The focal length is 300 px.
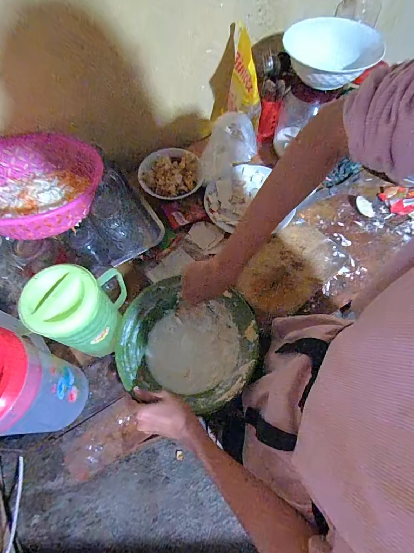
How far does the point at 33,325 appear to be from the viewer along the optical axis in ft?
1.37

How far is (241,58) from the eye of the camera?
67.0 cm

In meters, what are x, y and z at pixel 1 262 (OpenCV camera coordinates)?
(-0.407, -0.027, 0.597)

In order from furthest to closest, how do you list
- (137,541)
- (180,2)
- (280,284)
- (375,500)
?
(137,541) > (180,2) > (280,284) > (375,500)

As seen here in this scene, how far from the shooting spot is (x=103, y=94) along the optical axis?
75.2 centimetres

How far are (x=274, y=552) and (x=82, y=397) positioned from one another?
0.39 m

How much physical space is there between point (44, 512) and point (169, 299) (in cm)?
109.8

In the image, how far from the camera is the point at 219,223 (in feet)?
2.30

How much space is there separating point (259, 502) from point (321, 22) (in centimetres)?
85.1

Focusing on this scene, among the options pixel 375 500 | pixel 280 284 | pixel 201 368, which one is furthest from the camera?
pixel 280 284

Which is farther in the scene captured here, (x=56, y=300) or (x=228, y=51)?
(x=228, y=51)

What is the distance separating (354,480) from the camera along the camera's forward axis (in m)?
0.22

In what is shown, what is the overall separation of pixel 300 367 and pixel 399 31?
1.03 metres

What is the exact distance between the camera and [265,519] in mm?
338

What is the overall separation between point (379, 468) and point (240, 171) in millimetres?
675

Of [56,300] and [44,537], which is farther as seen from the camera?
[44,537]

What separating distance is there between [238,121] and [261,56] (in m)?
0.21

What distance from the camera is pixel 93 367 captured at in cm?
58.8

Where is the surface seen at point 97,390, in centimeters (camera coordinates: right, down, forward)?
(-20.8, 21.6, 56.9)

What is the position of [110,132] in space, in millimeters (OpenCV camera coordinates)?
(-270, -404, 843)

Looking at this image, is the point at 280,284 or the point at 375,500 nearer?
the point at 375,500

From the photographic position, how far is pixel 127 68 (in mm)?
713

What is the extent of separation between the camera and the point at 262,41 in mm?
730
